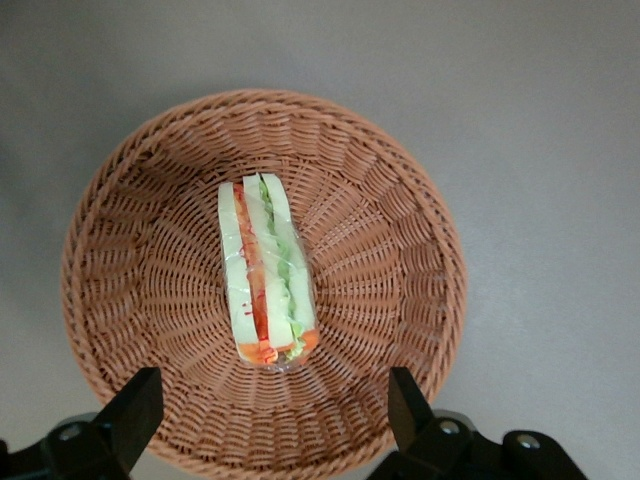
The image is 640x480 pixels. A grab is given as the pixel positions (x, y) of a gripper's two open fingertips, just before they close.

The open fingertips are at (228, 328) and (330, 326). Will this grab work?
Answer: Yes

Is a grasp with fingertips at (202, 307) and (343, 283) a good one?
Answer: Yes

